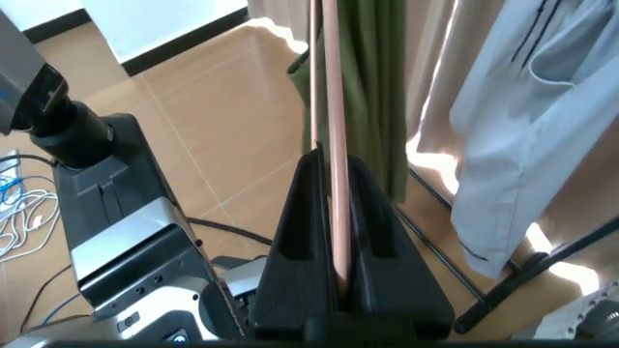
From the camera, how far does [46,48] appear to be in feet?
6.94

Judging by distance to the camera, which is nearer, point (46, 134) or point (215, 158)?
point (46, 134)

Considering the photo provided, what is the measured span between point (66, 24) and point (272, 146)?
191.7 centimetres

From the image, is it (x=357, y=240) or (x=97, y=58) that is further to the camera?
(x=97, y=58)

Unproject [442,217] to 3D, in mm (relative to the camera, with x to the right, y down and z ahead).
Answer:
(477, 156, 1123)

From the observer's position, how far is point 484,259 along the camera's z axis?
746 millimetres

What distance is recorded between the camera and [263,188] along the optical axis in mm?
1296

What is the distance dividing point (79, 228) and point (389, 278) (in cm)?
49.8

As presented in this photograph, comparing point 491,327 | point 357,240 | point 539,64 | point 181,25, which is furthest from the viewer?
point 181,25

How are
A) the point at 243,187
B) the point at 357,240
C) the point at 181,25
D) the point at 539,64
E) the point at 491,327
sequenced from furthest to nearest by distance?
the point at 181,25, the point at 243,187, the point at 491,327, the point at 539,64, the point at 357,240

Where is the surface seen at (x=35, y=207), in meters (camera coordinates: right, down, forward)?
(-1.232, 0.150, 1.406)

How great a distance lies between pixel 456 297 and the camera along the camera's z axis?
3.272 feet

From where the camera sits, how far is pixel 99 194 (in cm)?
46.0

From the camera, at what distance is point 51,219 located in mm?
1359

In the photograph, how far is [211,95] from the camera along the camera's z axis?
5.404 feet

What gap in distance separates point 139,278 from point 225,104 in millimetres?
1292

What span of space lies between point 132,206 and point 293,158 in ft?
3.08

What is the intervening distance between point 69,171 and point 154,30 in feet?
5.36

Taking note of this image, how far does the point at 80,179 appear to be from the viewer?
0.47 meters

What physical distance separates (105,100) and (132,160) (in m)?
1.58

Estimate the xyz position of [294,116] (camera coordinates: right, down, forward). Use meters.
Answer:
(-0.065, -0.269, 1.472)

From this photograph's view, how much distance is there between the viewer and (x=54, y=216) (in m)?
1.37

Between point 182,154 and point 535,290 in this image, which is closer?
point 535,290
